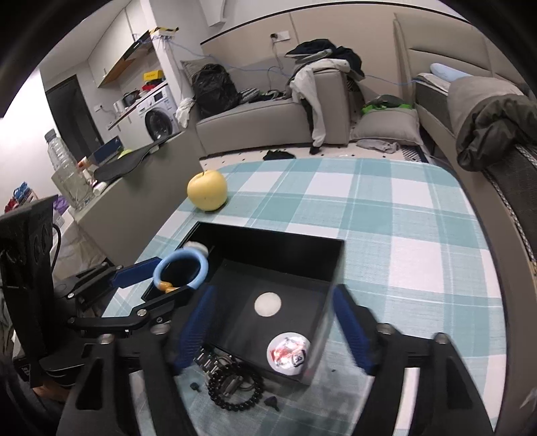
**Question:** I'm curious how wide the plain white round disc at pixel x=267, y=305 is. Roughly is fine.
**Answer:** 30 millimeters

**Question:** What depth would a depth sensor at the camera report for the plain white round disc at pixel x=267, y=305? Roughly is fine.
**Answer:** 216 millimeters

**Question:** Find the distance between the round pin badge at pixel x=288, y=348 and the black box at pixel x=250, y=262. Roughly is fine.
**Answer:** 120 millimeters

